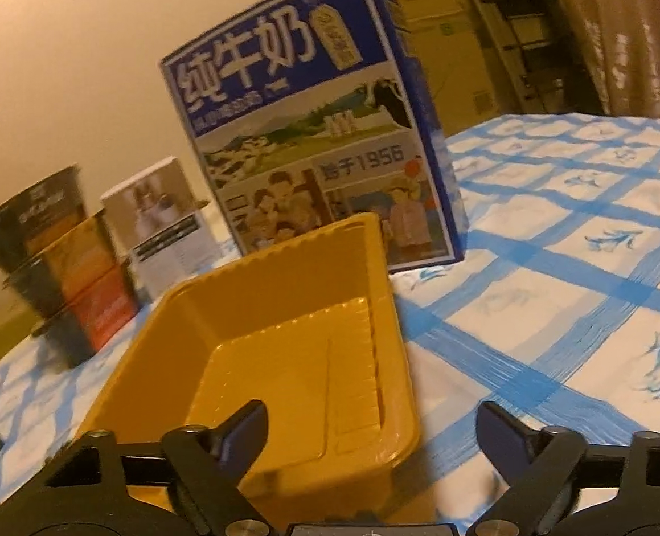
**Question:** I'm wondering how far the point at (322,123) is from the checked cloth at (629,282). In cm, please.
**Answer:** Somewhere around 27.4 centimeters.

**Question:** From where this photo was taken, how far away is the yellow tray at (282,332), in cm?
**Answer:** I'd say 36.6 centimeters.

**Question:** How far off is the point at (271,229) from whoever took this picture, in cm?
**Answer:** The point at (271,229) sits about 42.1 centimeters away.

